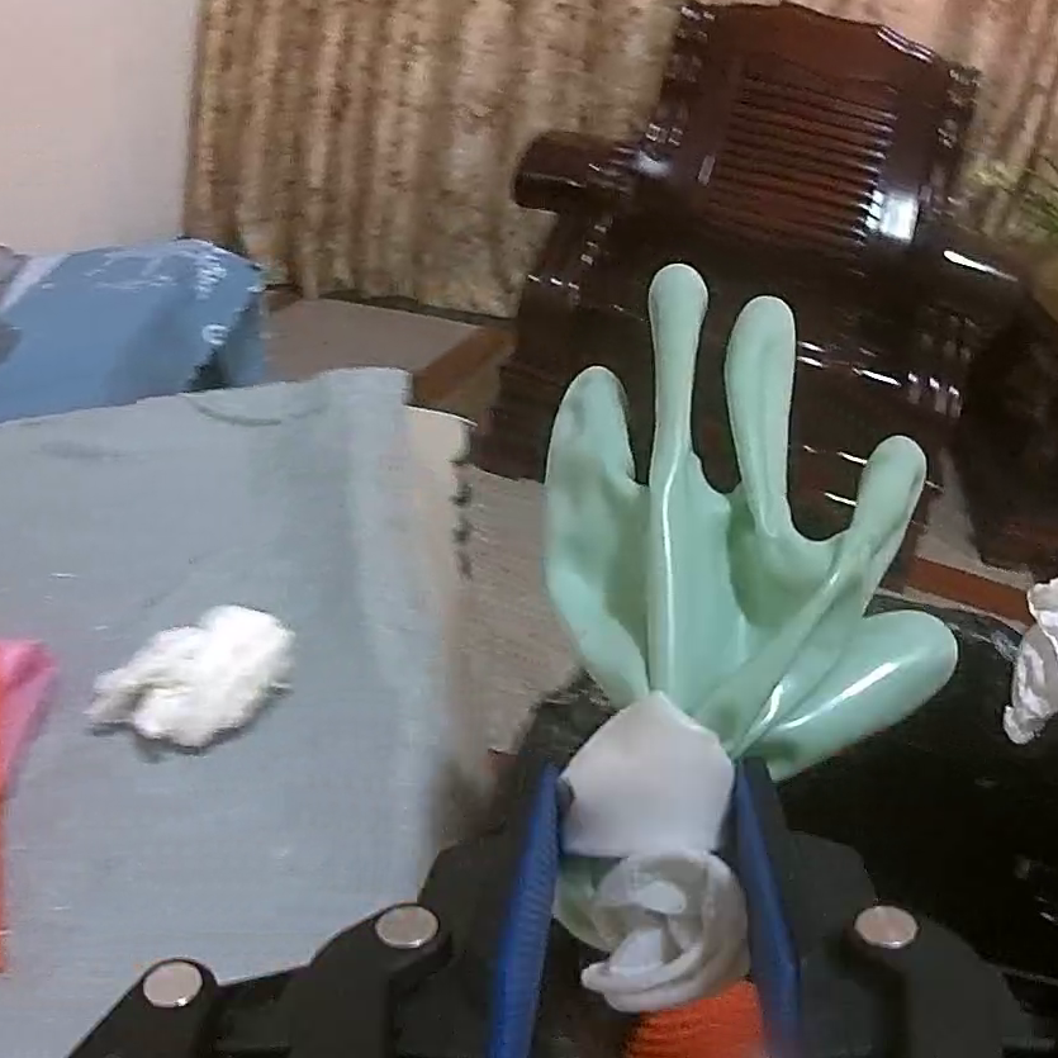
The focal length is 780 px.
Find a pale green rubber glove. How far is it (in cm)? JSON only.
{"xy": [700, 594], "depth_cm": 12.8}
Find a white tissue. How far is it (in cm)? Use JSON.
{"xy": [199, 681], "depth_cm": 26.9}
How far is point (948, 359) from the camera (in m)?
1.182
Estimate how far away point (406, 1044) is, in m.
0.063
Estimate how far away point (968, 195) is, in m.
1.587
